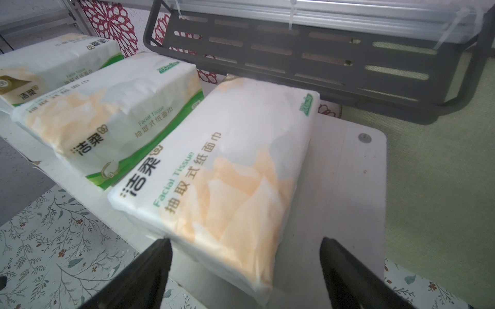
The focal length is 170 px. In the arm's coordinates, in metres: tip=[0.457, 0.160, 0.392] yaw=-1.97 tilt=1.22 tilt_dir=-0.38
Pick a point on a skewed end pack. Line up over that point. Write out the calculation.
Skewed end pack: pixel (227, 174)
Spot straight below the gripper: (246, 250)
Offset right in the image ~ -0.008 m
Offset up in the image ~ 0.024 m
Image right, in the arm's axes = (cos(yaw), sin(yaw)) = (cos(-1.97), sin(-1.97)) = (-0.389, -0.921)
Image up, in the arm's axes = (-sin(yaw), cos(yaw)) = (0.921, -0.389)
Move = offset right * image right + offset up * image up = -0.008 * (-0.389, -0.921) + 0.024 * (0.921, -0.389) = (0.025, -0.002) m
New position = tip + move = (0.457, 0.160) + (0.025, -0.002) = (0.482, 0.158) m
Length of the move = sqrt(0.025**2 + (-0.002)**2) = 0.025 m
Lined up before the move (within 0.02 m)? 0.025 >= 0.02, so no
